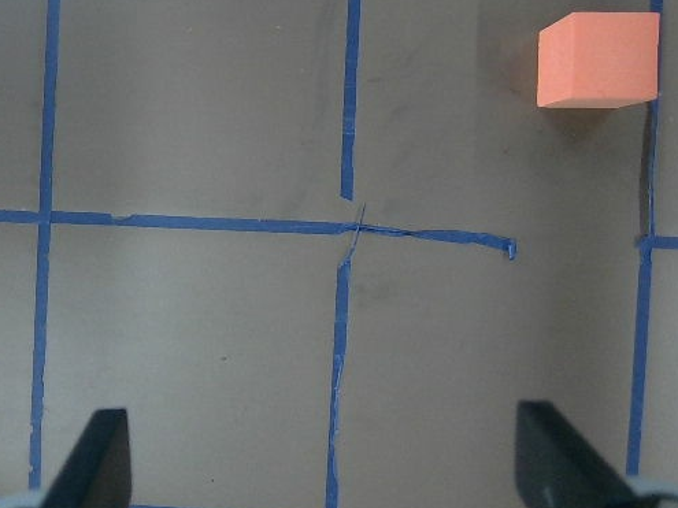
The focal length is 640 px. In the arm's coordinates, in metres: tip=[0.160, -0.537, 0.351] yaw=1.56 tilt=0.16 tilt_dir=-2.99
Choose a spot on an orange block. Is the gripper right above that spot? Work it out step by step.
Orange block: pixel (599, 58)
Where the gripper would land: (302, 283)
Offset right in the image ≈ 0.209 m
Offset up in the image ≈ 0.160 m
Image right, in the arm's axes = (cos(yaw), sin(yaw)) = (cos(1.56), sin(1.56)) = (0.011, 1.000)
Image up, in the arm's axes = (-sin(yaw), cos(yaw)) = (-1.000, 0.011)
Move = offset right × image right + offset up × image up = 0.209 × (0.011, 1.000) + 0.160 × (-1.000, 0.011) = (-0.158, 0.211) m
Target = tip + move = (0.160, -0.537) + (-0.158, 0.211) = (0.002, -0.326) m
Distance to move = √((-0.158)² + 0.211²) = 0.264 m
Lined up (within 0.02 m)? 0.264 ≥ 0.02, so no
